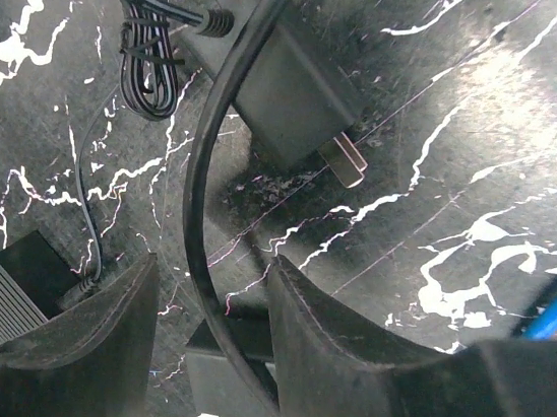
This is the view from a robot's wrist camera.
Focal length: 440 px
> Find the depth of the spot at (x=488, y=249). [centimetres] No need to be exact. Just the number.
15
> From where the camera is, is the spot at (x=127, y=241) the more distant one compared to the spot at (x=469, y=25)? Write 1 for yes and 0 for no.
1
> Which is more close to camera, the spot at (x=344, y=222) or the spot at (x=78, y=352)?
spot at (x=78, y=352)
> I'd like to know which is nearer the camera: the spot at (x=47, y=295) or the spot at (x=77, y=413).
spot at (x=77, y=413)
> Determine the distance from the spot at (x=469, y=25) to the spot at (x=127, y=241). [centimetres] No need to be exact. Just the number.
15
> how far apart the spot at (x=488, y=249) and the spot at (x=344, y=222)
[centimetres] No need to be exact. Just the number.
5
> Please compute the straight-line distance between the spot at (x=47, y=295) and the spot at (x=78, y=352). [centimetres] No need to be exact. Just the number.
15
